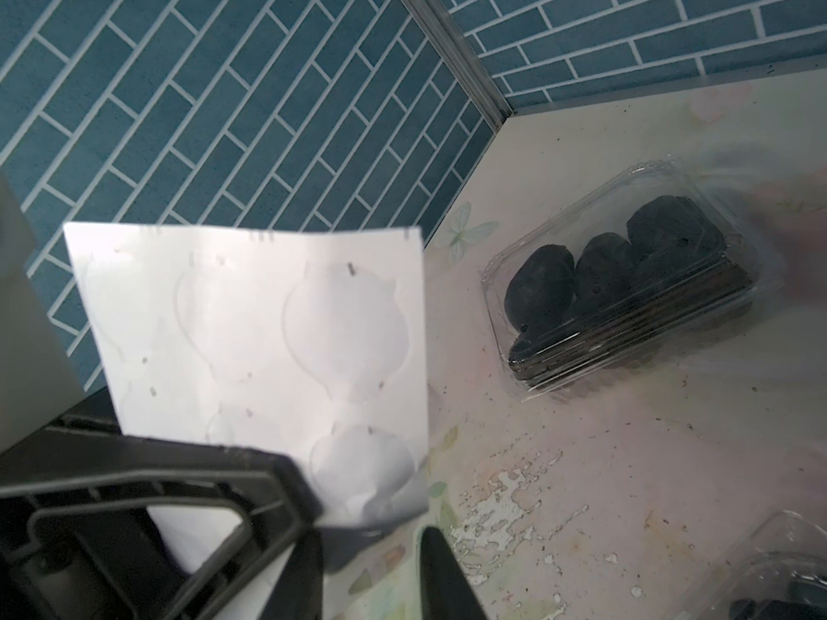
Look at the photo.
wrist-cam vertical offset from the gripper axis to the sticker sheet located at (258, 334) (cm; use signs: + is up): 4.8
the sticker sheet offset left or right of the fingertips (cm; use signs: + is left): 1.9
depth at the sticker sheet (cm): 7.7
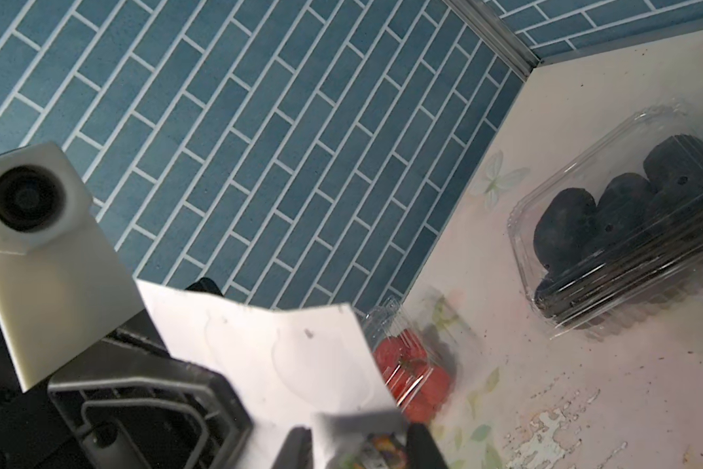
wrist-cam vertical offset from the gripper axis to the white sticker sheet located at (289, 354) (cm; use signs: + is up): 2.0
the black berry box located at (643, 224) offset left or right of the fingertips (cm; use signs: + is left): -24.5
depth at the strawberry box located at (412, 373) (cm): 51.2
